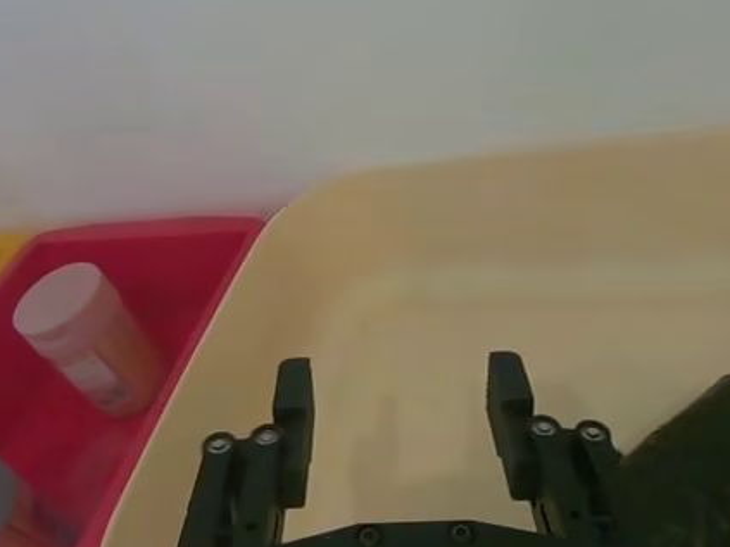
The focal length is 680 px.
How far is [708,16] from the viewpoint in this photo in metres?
0.257

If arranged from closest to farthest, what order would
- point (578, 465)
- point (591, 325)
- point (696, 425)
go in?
point (578, 465)
point (696, 425)
point (591, 325)

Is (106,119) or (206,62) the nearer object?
(206,62)

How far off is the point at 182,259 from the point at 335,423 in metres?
0.139

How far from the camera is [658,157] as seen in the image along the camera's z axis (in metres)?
0.307

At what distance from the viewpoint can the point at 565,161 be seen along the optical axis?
325 mm

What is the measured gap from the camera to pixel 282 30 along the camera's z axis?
318 millimetres

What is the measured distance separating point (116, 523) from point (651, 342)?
244mm

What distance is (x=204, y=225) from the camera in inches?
15.44

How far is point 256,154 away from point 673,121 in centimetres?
21.8

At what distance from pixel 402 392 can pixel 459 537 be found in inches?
9.32

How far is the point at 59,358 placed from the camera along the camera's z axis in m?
0.355

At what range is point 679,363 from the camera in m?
0.309

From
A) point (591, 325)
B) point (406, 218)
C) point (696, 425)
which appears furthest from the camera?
point (406, 218)

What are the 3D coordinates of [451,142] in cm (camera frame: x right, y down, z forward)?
(4.4, -6.7, 34.0)

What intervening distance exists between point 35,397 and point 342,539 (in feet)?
1.219

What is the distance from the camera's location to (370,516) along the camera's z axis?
1.023 feet

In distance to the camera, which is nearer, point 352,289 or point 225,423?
point 225,423

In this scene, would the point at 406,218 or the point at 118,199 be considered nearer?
the point at 406,218

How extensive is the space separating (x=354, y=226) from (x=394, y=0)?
5.18 inches

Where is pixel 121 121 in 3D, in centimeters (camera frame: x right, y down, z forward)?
(-14.2, -8.9, 39.2)

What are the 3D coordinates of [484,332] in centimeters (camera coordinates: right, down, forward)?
(6.3, 3.1, 36.3)

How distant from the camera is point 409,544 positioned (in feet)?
0.376
